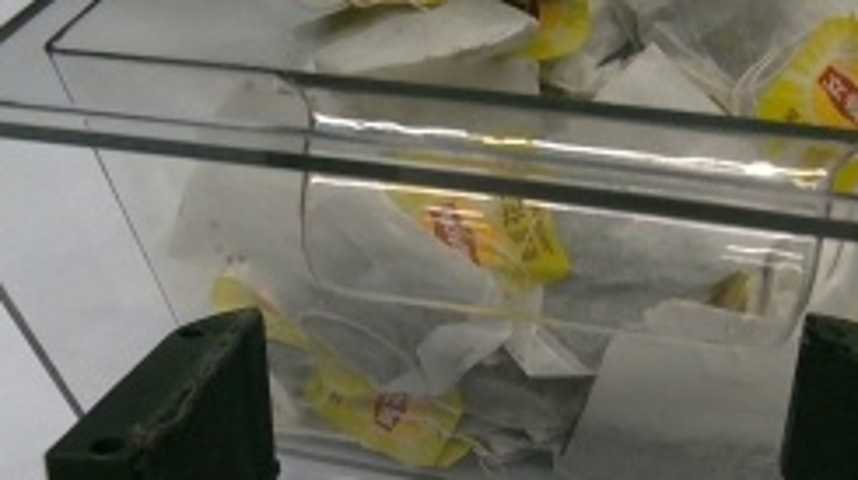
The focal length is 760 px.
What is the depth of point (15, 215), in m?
0.098
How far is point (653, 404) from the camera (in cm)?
13.6
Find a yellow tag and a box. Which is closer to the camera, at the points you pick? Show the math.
Yellow tag: at (400, 425), depth ≈ 16.1 cm
Box: at (320, 162), depth ≈ 7.9 cm
Compare the depths: 7.9 < 16.1
Closer: box
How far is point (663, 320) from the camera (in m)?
0.125
